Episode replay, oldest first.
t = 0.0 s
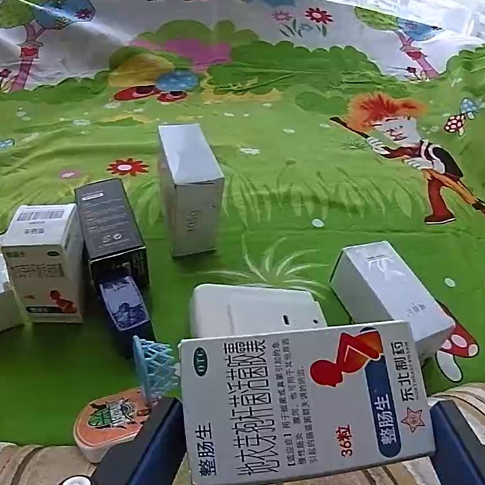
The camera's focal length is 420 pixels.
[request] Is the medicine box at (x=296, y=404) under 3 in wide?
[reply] Yes.
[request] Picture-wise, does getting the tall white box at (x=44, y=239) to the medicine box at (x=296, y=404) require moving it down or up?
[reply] Down.
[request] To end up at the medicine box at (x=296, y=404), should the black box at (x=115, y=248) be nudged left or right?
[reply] Right.
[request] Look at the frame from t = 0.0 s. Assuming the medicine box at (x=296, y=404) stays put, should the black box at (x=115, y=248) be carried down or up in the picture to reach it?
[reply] Down.
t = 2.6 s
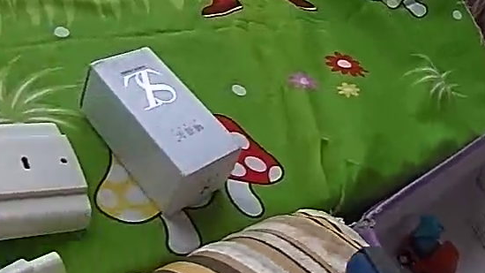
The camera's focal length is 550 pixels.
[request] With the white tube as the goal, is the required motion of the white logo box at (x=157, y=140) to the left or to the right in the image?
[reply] Left.
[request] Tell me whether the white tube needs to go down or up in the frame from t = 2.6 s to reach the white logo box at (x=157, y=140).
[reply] Up.
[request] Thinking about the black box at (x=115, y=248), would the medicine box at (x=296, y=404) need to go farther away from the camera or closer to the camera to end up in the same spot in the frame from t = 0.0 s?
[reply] Farther.
